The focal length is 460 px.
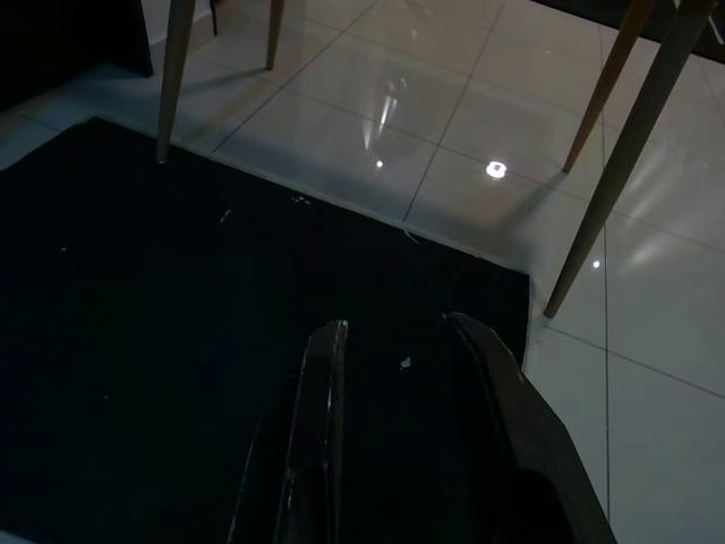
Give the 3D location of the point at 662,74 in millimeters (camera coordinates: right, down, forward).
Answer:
(510, -327, 783)

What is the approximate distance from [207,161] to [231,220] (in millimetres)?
233

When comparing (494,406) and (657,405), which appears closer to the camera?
(494,406)

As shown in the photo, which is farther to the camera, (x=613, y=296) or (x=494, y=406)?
(x=613, y=296)

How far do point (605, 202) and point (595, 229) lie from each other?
6.5cm

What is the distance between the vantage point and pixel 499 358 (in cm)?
8.3

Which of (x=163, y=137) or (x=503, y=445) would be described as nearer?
(x=503, y=445)

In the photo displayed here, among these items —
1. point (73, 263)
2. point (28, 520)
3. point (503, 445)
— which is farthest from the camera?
point (73, 263)

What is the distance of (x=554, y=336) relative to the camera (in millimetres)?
1093

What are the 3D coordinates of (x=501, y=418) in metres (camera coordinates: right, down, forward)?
(0.021, 0.023, 0.071)

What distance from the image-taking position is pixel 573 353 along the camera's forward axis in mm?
1073

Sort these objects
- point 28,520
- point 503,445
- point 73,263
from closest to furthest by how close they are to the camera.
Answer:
point 503,445
point 28,520
point 73,263

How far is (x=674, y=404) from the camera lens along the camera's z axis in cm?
103.7

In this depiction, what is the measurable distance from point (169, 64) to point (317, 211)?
0.47 m

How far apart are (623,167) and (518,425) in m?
0.96

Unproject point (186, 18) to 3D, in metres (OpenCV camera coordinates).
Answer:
(-0.371, -0.524, 0.976)

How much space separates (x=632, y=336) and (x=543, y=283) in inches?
9.66

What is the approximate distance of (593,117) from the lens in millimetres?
1305

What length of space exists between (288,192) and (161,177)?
0.32 metres

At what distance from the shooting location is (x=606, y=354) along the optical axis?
3.580ft

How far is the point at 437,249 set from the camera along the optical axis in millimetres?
1184

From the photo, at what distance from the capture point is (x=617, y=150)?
2.868 feet

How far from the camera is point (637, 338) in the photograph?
44.87 inches
